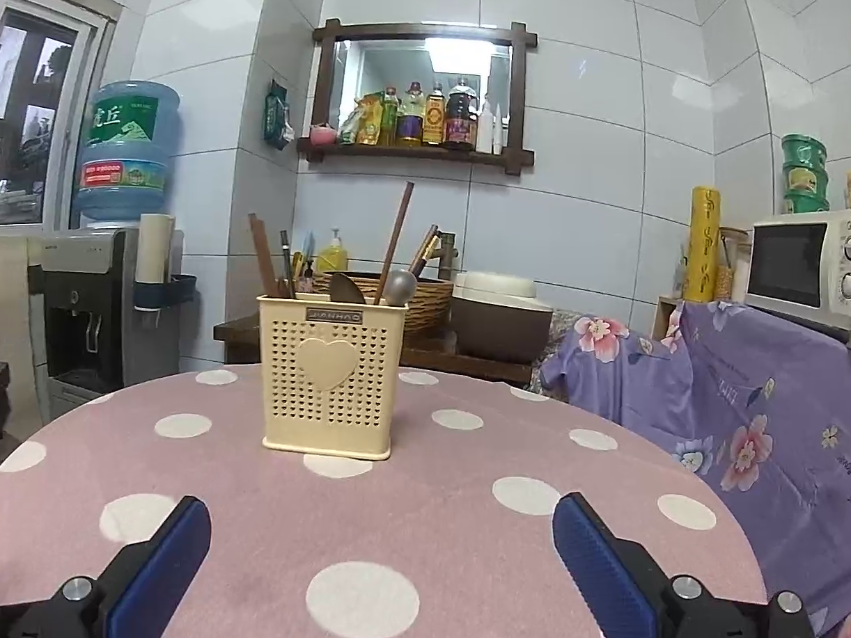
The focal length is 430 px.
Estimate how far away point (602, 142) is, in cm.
110.9
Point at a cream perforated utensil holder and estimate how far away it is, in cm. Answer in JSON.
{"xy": [329, 357], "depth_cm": 39.6}
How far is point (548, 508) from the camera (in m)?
0.349
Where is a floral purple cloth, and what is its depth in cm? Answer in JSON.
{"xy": [723, 411], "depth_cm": 72.3}
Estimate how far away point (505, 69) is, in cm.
111.6
